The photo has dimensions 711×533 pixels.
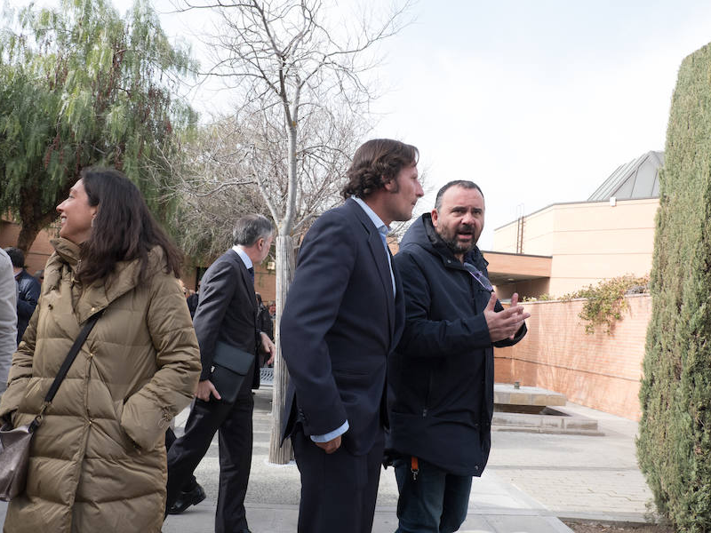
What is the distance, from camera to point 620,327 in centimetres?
1374

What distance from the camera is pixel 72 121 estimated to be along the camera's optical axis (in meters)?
14.0

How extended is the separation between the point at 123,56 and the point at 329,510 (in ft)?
49.9

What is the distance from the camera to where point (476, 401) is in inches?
112

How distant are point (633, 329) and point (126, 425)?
13.0 metres

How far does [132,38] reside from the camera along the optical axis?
15.2 metres

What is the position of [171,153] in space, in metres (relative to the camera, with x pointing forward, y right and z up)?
(15.18, -4.59, 2.83)

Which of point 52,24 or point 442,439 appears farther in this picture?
point 52,24

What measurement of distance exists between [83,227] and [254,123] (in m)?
6.94

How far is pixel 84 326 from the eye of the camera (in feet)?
7.18

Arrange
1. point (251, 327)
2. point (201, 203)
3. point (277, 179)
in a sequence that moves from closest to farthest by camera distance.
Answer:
point (251, 327)
point (277, 179)
point (201, 203)

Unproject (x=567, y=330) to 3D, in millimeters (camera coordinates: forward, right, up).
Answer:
(16428, 5687, -1706)

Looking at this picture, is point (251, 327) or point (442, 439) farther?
point (251, 327)

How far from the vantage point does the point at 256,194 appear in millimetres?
14910

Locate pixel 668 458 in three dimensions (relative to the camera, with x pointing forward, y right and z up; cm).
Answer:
(440, 225, -138)

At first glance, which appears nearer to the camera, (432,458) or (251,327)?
(432,458)

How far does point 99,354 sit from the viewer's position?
2.17 meters

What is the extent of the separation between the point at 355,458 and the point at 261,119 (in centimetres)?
731

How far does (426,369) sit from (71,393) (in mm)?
1487

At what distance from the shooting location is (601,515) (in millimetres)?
5067

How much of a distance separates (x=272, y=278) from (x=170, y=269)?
98.5ft

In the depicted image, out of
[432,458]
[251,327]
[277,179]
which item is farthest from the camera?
[277,179]

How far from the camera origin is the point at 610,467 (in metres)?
7.42
